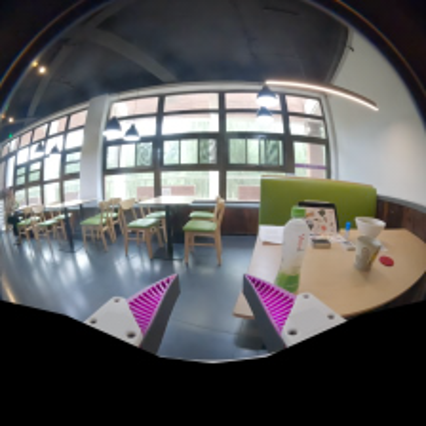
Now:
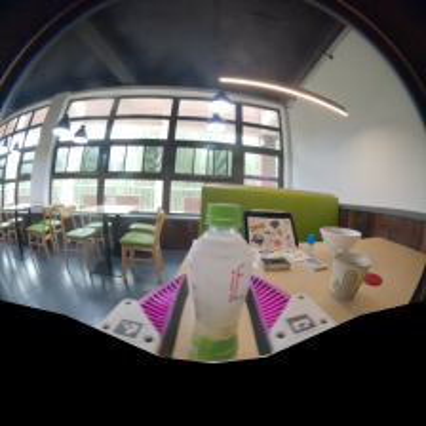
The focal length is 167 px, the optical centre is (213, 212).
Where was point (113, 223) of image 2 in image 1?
[173, 212]
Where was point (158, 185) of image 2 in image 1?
[213, 175]
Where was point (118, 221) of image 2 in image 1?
[178, 211]
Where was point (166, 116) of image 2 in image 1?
[214, 110]
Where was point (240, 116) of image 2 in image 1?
[285, 106]
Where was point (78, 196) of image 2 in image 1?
[132, 189]
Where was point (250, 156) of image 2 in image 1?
[298, 145]
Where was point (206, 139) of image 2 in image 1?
[256, 130]
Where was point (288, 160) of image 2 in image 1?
[333, 149]
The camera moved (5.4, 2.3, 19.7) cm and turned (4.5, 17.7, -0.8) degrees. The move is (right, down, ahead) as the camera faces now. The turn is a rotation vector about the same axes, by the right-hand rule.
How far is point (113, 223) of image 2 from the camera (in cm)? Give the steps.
In image 1: (173, 212)
Lens distortion: too large to triangulate
Depth ≈ 252.5 cm
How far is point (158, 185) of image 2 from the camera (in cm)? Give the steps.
In image 1: (213, 175)
Lens distortion: small
Corrected for the turn = (213, 175) rotated by (-4.5, -17.7, 0.8) degrees = (161, 187)
Parallax in x = 161 - 158 = 3 px, too small to triangulate
Depth ≈ 311.0 cm
